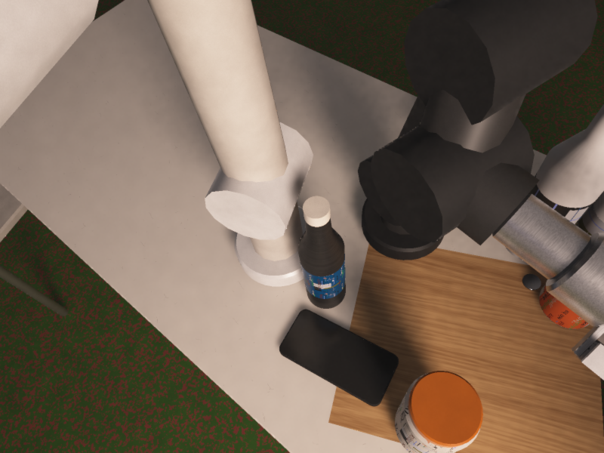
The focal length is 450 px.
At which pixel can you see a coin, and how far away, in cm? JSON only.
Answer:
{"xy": [531, 281], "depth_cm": 66.1}

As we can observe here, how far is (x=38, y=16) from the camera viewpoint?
260mm

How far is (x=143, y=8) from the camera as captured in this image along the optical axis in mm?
1132

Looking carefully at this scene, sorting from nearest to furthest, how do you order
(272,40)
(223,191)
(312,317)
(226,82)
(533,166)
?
(226,82), (223,191), (312,317), (533,166), (272,40)

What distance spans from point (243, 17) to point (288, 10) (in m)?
2.333

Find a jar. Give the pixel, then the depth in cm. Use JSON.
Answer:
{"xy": [439, 414], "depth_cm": 44.8}

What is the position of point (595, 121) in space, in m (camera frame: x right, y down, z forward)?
(0.315, -0.112, 0.479)

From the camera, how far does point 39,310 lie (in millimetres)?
1642

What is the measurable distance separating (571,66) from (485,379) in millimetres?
1970

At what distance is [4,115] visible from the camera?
269 mm

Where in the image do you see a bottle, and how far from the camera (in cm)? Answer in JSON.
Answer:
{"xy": [322, 256], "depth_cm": 54.2}

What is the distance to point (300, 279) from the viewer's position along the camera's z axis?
69.3 cm

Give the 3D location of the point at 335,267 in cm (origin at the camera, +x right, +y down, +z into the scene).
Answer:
(4.2, 5.2, 56.4)

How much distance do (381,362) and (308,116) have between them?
49.4 centimetres

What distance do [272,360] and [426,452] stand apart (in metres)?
0.239

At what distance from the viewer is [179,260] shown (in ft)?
2.426

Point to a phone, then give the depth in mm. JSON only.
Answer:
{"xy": [340, 357], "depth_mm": 624}

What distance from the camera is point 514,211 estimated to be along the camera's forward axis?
39.3 cm

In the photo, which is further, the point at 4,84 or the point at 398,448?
the point at 398,448

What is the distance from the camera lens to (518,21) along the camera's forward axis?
0.328m

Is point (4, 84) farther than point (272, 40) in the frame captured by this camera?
No
